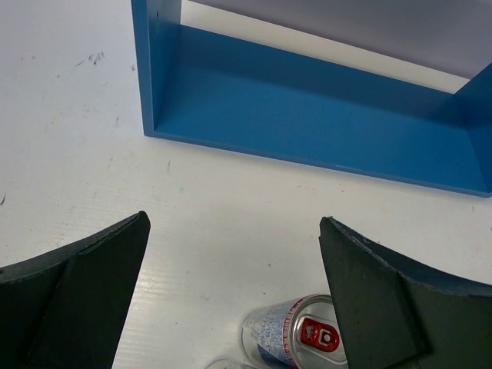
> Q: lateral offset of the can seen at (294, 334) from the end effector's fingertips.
36 mm to the right
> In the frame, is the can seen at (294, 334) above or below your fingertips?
below
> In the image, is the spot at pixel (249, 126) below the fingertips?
no
